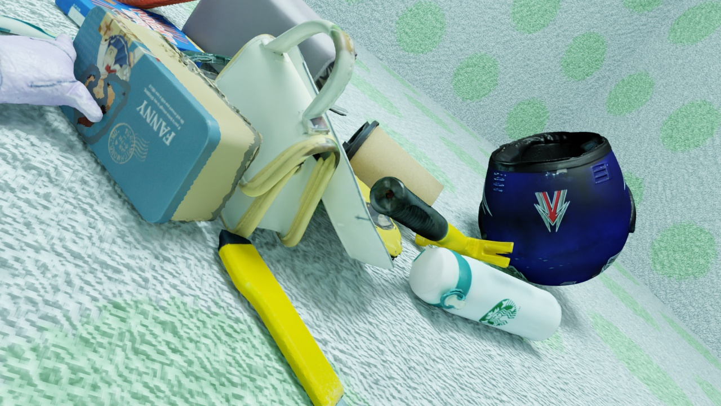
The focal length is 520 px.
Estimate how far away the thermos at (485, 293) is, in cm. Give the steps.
Edge pixels: (411, 267), (560, 322)
True span parallel to the image plane ≈ 18.4 cm
Apparent span = √((560 − 411)² + (322 − 267)²) = 159 px
Depth = focal length × true span ÷ apparent span = 520 × 18.4 ÷ 159 = 60.2 cm
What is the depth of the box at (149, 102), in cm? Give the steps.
Edge pixels: (76, 35), (225, 203)
True span parallel to the image plane ≈ 16.5 cm
Apparent span = √((225 − 76)² + (203 − 35)²) = 225 px
Depth = focal length × true span ÷ apparent span = 520 × 16.5 ÷ 225 = 38.1 cm
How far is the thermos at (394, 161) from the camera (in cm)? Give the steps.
Edge pixels: (356, 131), (432, 205)
True span parallel to the image plane ≈ 14.0 cm
Apparent span = √((432 − 356)² + (205 − 131)²) = 106 px
Depth = focal length × true span ÷ apparent span = 520 × 14.0 ÷ 106 = 68.7 cm
